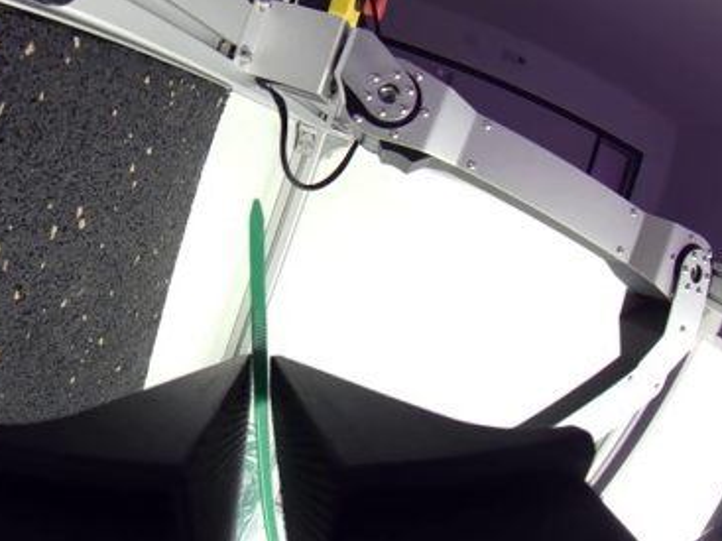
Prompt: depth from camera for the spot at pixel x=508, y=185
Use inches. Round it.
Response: 11

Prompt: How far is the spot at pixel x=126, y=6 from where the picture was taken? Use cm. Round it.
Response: 14

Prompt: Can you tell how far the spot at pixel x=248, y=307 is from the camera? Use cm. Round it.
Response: 72

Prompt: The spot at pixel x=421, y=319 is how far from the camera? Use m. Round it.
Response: 0.76

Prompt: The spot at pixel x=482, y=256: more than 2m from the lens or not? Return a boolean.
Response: false

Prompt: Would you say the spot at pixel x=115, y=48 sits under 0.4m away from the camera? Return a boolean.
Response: true

